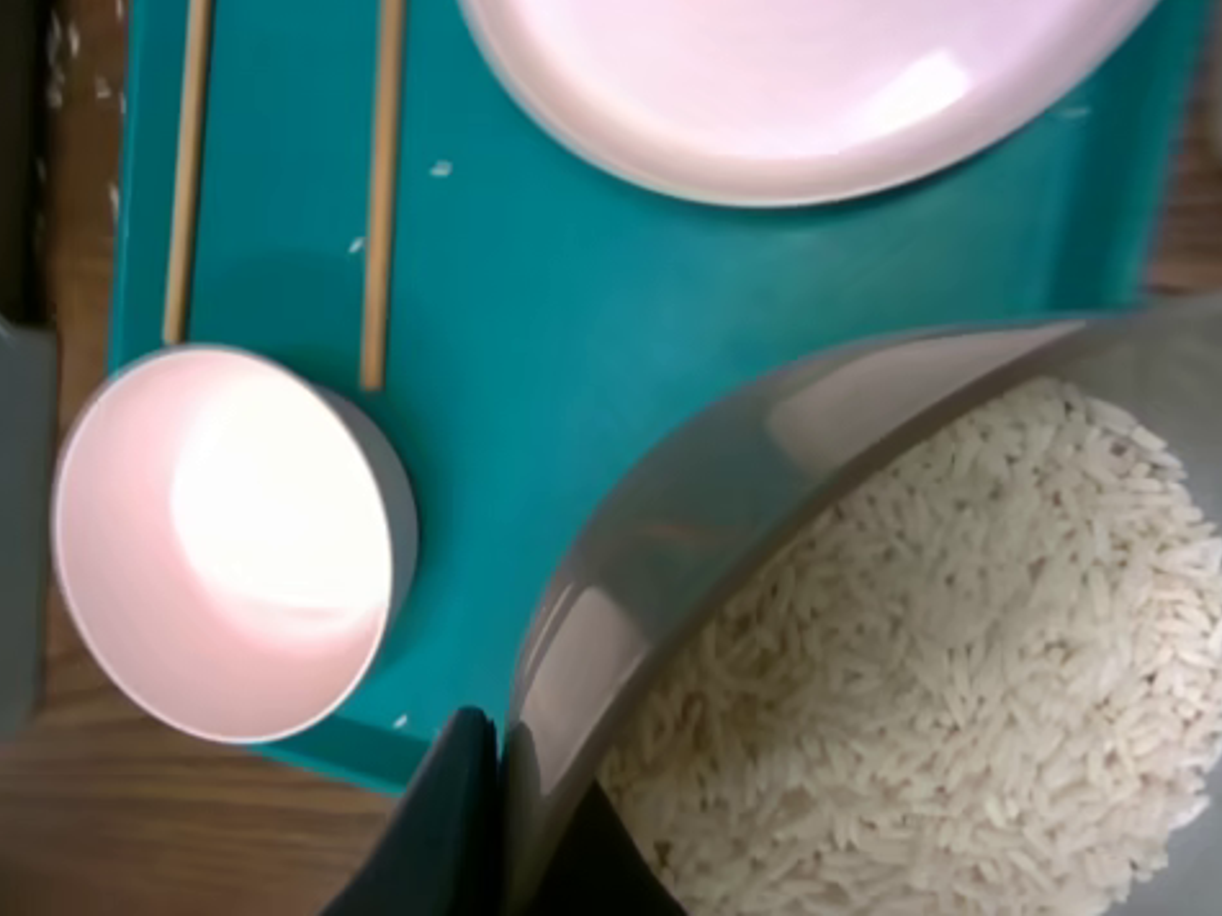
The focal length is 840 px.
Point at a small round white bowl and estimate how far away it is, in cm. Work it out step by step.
Pixel: (232, 495)
Edges: (142, 707), (304, 382)
Span in pixels = √((304 − 142)² + (707 − 382)²) = 363 px
Real span ≈ 11.6 cm
Distance = focal length × real span / span in pixels = 840 × 11.6 / 363 = 26.8 cm
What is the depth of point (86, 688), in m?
0.337
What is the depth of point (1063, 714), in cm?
11.4
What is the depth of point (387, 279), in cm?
27.4
